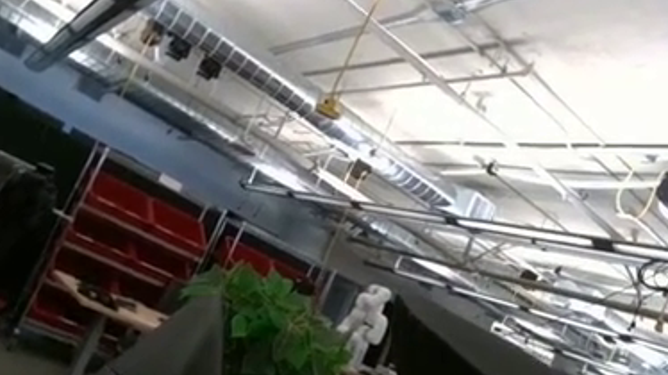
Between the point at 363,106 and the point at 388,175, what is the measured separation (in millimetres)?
737

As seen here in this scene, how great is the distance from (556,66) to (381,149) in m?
1.821

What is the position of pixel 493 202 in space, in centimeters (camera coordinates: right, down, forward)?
(144.7, 14.9, 563.1)

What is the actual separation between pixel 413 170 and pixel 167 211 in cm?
219.0

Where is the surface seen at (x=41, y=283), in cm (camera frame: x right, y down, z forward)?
(-202.7, 66.0, 375.5)

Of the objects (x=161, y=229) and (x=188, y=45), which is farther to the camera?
(x=188, y=45)

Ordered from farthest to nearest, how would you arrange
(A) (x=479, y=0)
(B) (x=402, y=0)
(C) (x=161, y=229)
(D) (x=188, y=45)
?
1. (D) (x=188, y=45)
2. (C) (x=161, y=229)
3. (B) (x=402, y=0)
4. (A) (x=479, y=0)

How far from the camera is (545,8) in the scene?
3214 millimetres

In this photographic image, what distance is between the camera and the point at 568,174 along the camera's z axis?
15.592 feet

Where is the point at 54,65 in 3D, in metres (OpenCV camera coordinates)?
(-2.388, -1.054, 4.717)

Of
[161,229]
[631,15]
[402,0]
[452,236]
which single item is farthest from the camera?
[452,236]

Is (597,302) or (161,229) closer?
(161,229)

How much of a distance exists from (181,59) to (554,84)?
9.542 ft

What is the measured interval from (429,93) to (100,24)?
236.7cm

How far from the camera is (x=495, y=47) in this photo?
3674mm

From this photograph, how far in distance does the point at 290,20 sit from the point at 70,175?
2.087 m

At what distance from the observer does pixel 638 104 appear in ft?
12.059

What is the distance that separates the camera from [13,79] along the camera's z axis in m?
4.480

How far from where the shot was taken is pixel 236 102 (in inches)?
206.49

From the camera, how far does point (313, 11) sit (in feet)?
13.156

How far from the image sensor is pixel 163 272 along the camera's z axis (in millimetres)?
4357

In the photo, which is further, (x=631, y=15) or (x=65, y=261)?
(x=65, y=261)

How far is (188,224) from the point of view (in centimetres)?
465.9
